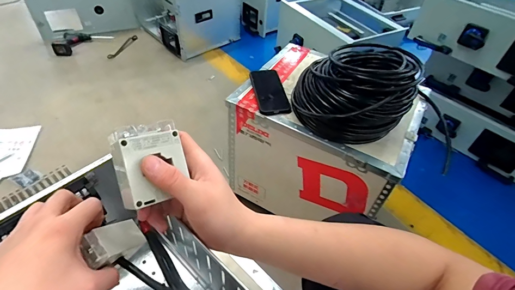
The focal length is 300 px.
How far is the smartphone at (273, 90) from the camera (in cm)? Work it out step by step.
Opposite edges: (263, 70), (276, 114)
Physical size parallel to the image plane ~ 12.0 cm
Apparent size = sqrt((276 - 263)**2 + (114 - 70)**2) = 46 px
Distance from the camera = focal length * physical size / apparent size = 300 * 12.0 / 46 = 78.3 cm
